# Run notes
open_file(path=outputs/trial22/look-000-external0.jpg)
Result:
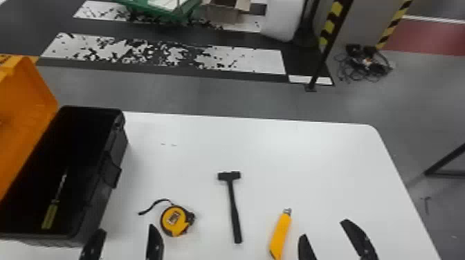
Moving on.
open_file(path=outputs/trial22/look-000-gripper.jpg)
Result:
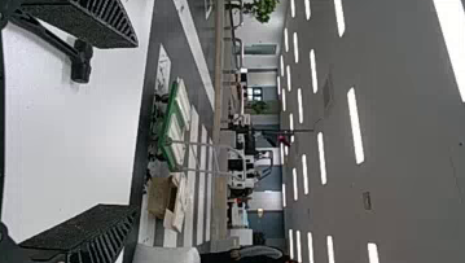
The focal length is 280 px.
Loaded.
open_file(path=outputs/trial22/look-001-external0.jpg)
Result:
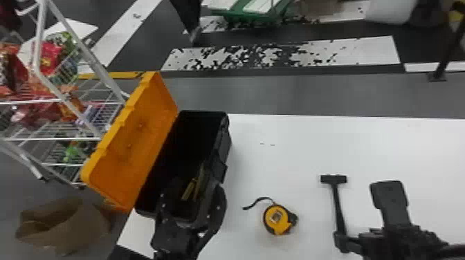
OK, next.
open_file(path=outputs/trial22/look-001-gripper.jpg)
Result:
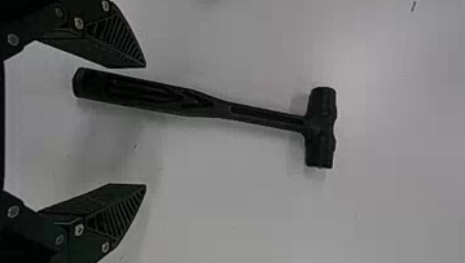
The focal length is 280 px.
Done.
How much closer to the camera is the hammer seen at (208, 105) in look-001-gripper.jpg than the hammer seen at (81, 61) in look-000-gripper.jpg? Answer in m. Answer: 0.21 m
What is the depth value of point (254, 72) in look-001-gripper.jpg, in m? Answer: 0.24 m
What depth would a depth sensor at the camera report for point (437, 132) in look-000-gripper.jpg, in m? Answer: 2.56 m
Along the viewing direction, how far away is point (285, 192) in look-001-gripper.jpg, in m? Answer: 0.24 m
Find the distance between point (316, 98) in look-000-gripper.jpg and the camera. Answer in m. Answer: 7.60 m
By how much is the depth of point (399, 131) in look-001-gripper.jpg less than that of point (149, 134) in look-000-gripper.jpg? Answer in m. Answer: 2.49 m
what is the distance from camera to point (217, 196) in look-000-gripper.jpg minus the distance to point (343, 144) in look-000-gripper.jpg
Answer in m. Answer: 2.04 m
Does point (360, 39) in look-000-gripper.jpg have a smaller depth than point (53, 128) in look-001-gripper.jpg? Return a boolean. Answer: False
